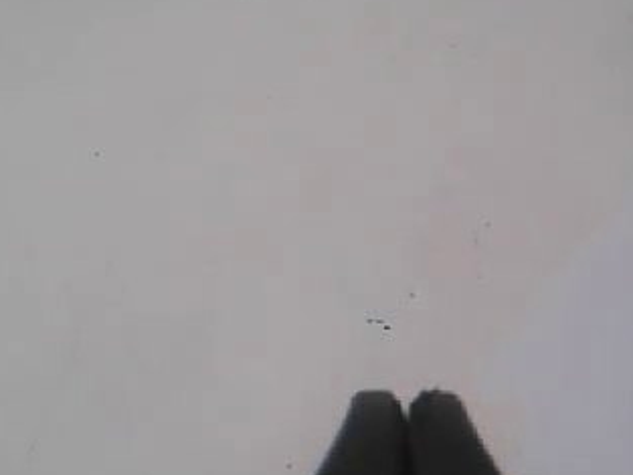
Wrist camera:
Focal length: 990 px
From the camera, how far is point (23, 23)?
55.1cm
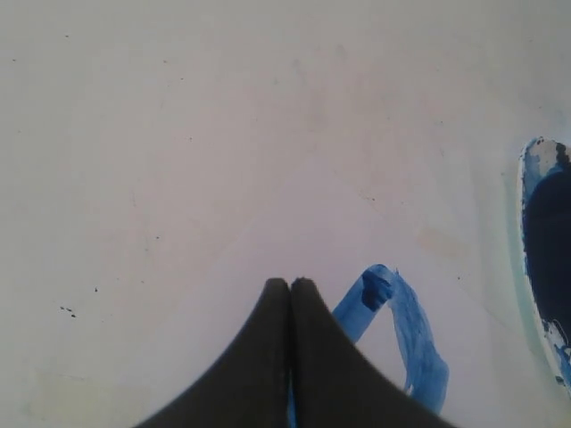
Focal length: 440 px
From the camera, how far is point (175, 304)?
25.4cm
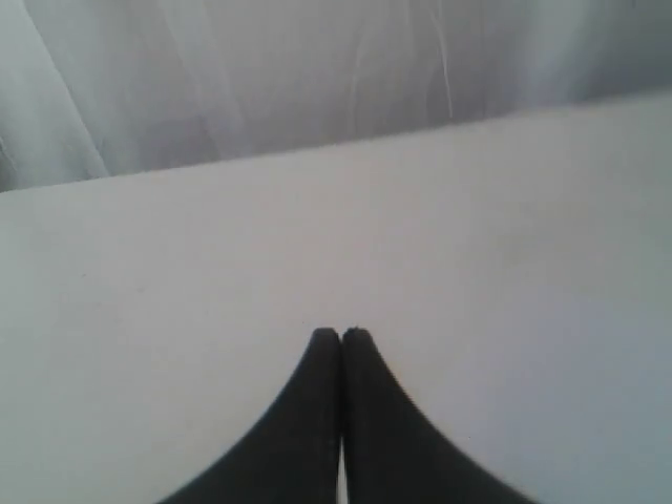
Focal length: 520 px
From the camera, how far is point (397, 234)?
42.7cm
